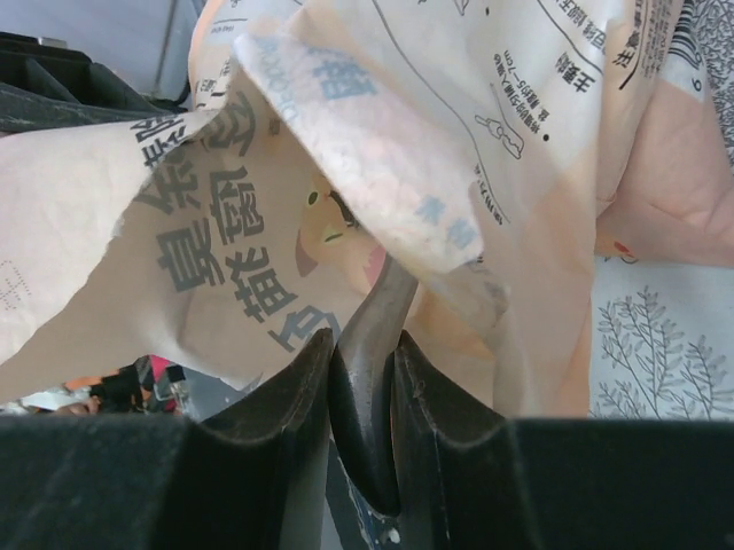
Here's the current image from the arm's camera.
How far does the camera sit from the point at (x=29, y=472)? (Unit: millimetres) Just the number.
Answer:
32
camera distance: the point at (x=55, y=36) less than the point at (x=570, y=463)? Yes or no?
Answer:
No
Could you tell me how far apart the point at (x=55, y=36) and the point at (x=453, y=370) really are? (Unit: millimetres) Just the number.
Answer:
723
how far away is the point at (x=453, y=370) from the camera in this shot
(Unit: millimetres) Just the number.
Answer:
135
Can you tell if the point at (x=158, y=423) is more than 86 mm away from the camera? Yes or no?
Answer:
No
How far back from the lens is the point at (x=177, y=377)? (Unit: millimetres) Just the number.
Answer:
793
